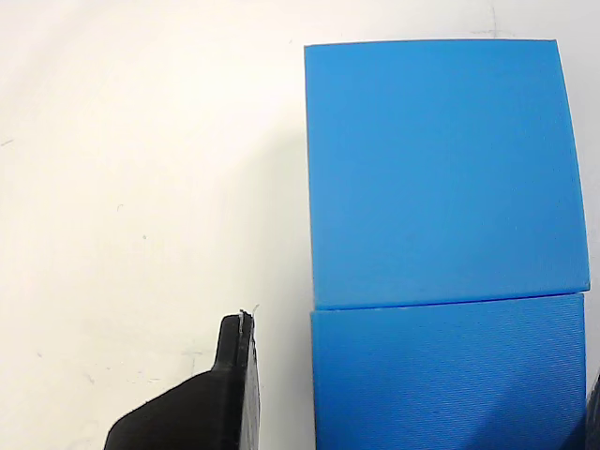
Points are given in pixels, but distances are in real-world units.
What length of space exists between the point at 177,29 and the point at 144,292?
0.260 ft

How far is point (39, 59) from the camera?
0.610 ft

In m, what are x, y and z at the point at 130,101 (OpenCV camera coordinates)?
(-0.055, -0.037, 0.181)

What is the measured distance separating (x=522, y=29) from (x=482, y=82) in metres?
0.068

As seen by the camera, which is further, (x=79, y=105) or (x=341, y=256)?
(x=79, y=105)

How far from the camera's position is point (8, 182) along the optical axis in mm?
179

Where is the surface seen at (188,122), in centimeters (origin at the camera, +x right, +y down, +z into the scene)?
(-3.6, -3.0, 17.8)

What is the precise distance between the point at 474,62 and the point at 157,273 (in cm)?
10.0

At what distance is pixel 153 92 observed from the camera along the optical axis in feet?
0.593

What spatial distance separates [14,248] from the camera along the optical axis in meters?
0.176

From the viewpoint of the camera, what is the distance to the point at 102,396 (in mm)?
167

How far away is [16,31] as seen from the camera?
189 millimetres

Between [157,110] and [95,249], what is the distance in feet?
0.144

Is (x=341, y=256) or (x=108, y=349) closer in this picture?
(x=341, y=256)

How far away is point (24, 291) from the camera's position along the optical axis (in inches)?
6.82

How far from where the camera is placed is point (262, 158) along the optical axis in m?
0.175

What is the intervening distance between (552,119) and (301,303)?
0.081m

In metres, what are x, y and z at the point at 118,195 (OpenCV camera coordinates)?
(-0.056, -0.009, 0.176)

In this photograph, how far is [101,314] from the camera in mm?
171

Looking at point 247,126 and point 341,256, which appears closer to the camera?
point 341,256

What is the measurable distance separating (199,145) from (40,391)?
87 millimetres
